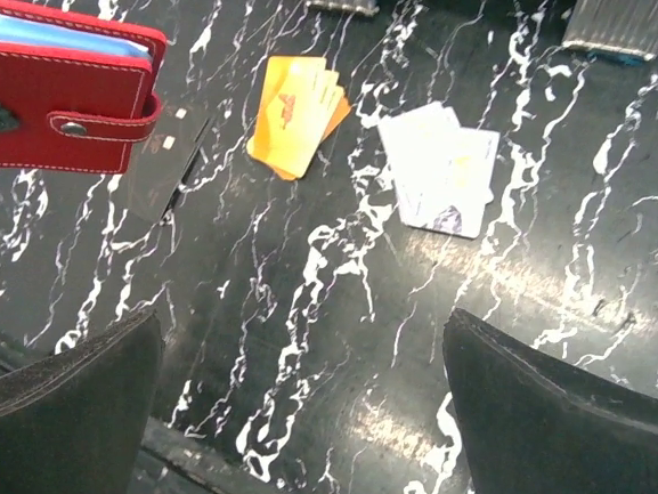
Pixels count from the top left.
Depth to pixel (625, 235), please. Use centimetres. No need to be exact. 37
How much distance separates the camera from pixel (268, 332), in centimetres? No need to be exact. 42
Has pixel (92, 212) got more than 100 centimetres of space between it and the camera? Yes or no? no
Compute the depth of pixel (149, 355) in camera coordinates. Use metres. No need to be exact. 0.13
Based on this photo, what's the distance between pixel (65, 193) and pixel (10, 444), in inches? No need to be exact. 19
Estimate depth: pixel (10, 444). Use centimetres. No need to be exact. 7
